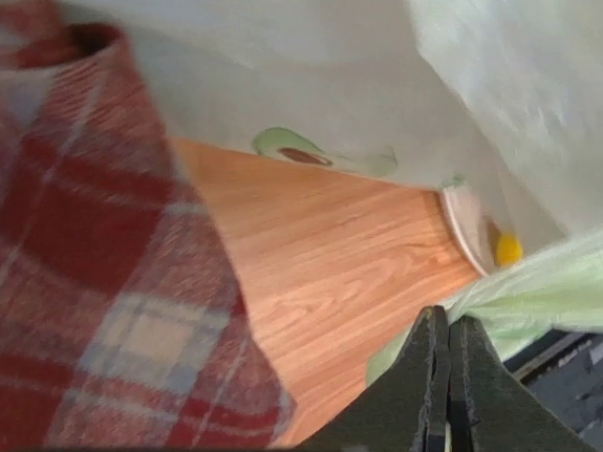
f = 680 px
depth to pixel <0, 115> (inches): 9.5
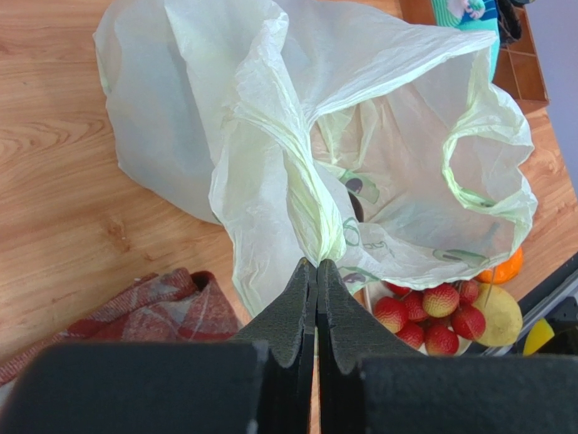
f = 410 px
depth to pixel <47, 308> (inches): 12.9
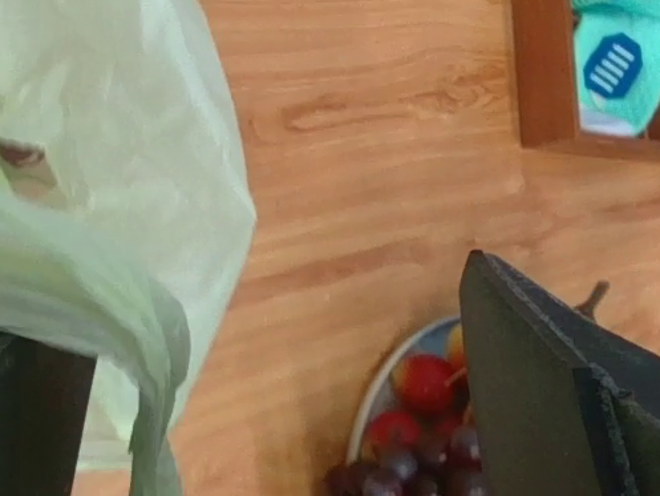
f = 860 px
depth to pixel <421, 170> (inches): 22.9
